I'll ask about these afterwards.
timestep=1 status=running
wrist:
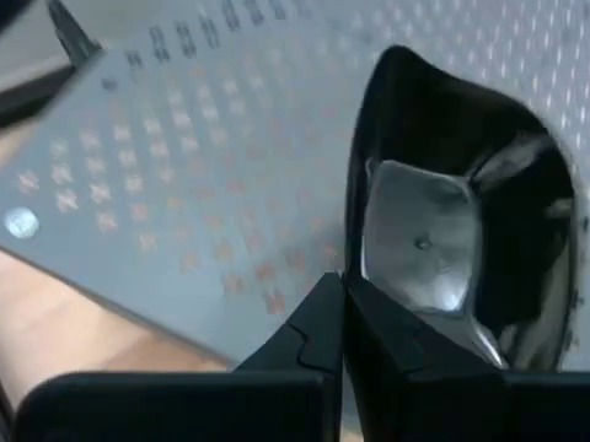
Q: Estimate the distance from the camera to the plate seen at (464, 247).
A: around 5.7 inches
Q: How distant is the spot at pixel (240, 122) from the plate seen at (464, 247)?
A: around 3.9 inches
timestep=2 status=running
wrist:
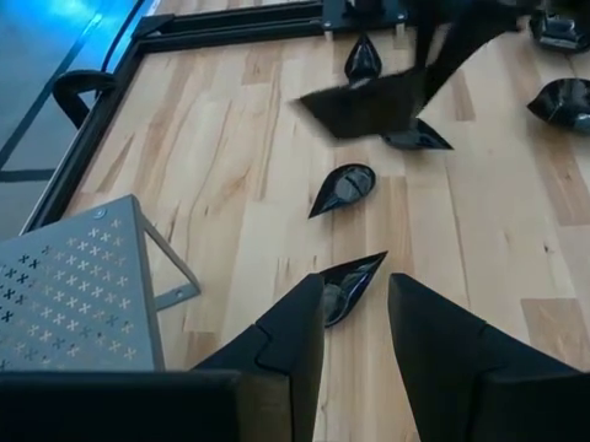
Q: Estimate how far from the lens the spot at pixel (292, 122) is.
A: around 20.2 inches
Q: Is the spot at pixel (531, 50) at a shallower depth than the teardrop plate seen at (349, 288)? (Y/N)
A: N
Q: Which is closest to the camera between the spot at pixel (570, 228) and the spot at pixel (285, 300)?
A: the spot at pixel (285, 300)
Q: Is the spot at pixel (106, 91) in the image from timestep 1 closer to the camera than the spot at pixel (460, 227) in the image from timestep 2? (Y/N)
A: Y
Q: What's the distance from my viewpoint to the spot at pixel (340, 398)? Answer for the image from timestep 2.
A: around 12.3 inches
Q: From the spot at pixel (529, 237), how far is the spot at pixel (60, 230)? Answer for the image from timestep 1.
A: around 6.5 inches
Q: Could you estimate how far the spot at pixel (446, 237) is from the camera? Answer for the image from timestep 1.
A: around 5.7 inches
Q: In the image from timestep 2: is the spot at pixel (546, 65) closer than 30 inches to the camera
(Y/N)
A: Y
